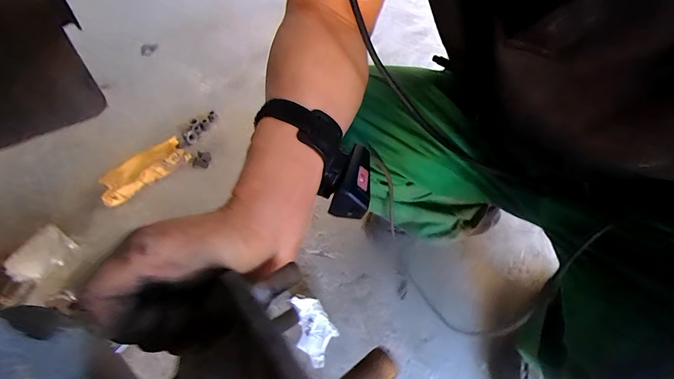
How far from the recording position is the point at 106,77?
0.785 m

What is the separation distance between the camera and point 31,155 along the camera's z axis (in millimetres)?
679

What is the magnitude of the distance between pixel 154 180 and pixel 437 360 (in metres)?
0.615

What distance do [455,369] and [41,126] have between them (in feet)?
2.202

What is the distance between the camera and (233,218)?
0.197 metres

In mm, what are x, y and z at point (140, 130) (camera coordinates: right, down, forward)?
(-569, -171, 942)

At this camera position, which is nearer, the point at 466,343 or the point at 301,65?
the point at 301,65

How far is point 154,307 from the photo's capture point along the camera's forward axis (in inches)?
7.20

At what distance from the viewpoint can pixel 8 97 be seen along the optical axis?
0.330m

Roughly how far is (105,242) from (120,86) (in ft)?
1.415

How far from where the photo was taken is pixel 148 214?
651 mm

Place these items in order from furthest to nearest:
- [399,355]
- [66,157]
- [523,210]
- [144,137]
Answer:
[144,137] > [66,157] > [399,355] > [523,210]

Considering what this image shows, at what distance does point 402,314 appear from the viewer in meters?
0.543

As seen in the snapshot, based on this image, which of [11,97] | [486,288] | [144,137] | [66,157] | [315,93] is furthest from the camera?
[144,137]

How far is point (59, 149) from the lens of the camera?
712 millimetres

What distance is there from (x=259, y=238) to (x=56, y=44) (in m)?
0.347

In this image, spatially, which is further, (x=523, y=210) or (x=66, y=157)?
(x=66, y=157)

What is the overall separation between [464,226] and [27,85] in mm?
590

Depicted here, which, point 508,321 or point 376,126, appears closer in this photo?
point 376,126

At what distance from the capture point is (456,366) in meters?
0.497

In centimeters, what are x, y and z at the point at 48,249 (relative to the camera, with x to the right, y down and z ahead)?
(-51.2, 10.7, 57.7)

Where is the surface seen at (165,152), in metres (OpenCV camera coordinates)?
(-0.370, -0.081, 0.704)

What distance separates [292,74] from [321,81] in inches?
0.92
